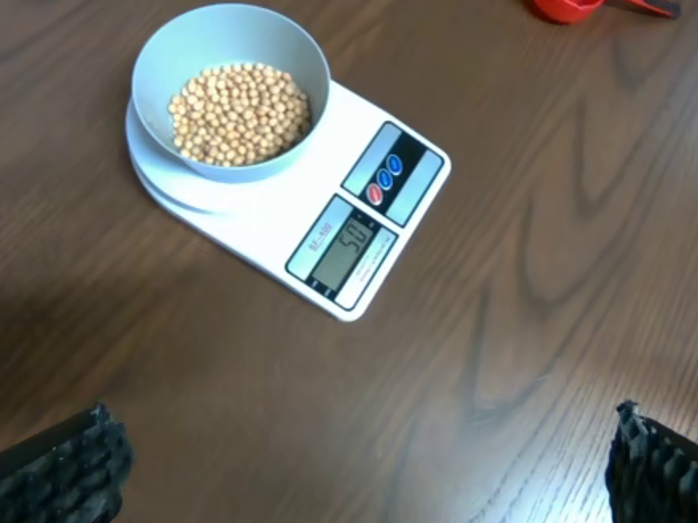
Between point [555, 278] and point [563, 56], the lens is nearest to point [555, 278].
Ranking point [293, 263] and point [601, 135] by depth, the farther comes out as point [601, 135].
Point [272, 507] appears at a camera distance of 12.9 inches.
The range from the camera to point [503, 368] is 14.4 inches.
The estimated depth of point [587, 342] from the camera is 14.8 inches.
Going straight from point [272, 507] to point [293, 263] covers 6.2 inches.
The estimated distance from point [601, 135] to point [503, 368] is 8.8 inches.
